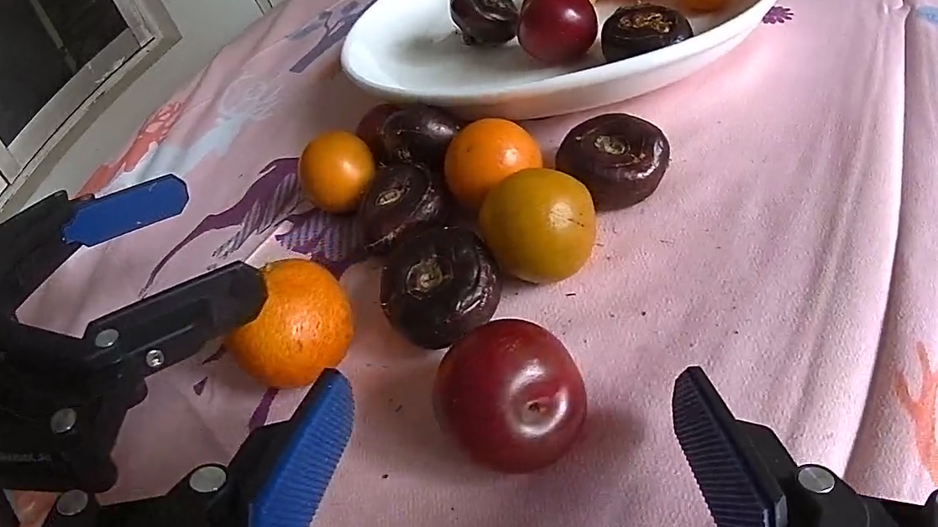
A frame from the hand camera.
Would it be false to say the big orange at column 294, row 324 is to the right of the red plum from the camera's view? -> yes
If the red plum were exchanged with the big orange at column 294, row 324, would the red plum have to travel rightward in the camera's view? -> no
